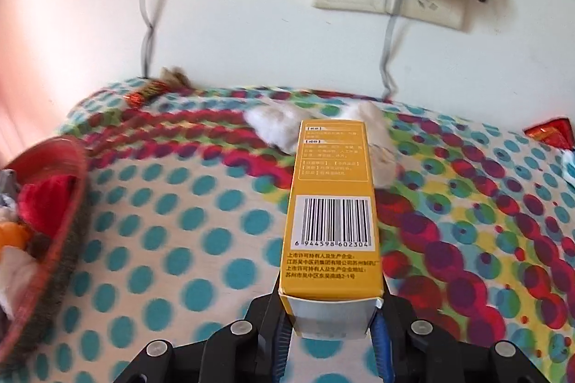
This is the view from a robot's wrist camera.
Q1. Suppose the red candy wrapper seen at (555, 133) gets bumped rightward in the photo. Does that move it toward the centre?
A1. no

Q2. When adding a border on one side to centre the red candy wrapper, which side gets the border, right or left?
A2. right

